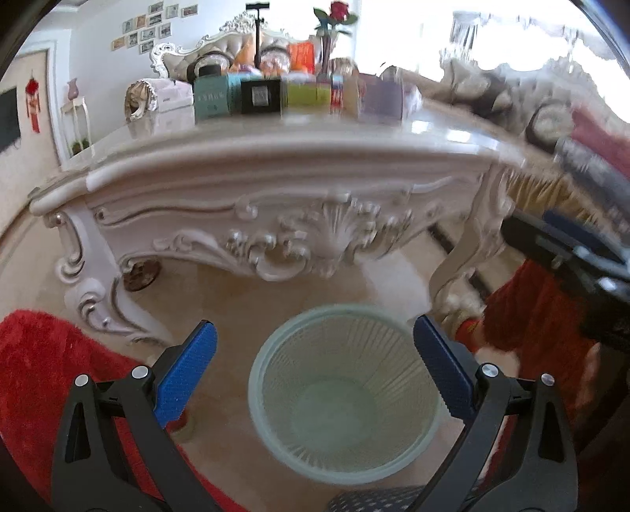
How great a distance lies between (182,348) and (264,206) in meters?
0.19

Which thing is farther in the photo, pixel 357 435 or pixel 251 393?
pixel 357 435

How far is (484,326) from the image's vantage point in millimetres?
369

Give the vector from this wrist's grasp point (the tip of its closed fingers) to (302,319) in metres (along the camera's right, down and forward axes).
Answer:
(-0.017, 0.056, 0.201)

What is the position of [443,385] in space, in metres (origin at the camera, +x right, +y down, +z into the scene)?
(0.051, 0.052, 0.075)

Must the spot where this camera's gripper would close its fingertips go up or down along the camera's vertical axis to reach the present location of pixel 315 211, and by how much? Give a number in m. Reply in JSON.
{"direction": "up", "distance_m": 0.083}

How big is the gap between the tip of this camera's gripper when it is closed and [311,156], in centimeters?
14.5

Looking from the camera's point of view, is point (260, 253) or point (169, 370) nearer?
point (169, 370)

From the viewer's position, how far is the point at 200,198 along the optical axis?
0.742ft

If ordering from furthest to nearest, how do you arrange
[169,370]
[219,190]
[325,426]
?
[325,426] → [219,190] → [169,370]

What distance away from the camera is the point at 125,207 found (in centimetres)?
20.7

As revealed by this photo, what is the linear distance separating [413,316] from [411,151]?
50.9 centimetres

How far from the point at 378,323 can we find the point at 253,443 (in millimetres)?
346

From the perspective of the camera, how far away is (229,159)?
18.3cm

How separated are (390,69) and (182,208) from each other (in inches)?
67.75

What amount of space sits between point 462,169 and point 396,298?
43.6 cm

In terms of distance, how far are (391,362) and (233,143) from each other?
1.234 ft

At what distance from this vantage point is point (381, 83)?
175mm

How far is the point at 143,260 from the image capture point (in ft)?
0.86

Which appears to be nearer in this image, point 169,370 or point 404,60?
point 169,370

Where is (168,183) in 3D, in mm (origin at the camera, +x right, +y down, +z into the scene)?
(-144, -71, 201)

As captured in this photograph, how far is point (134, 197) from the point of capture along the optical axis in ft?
0.66

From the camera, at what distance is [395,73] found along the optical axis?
120.4 cm

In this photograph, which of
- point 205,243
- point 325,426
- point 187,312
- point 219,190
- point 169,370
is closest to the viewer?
point 169,370

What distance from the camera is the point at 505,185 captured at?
33.0 cm

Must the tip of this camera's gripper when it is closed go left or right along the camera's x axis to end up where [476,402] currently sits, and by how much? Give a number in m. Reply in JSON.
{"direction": "right", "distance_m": 0.054}

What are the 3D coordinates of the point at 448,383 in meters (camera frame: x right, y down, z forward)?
(0.051, 0.049, 0.072)
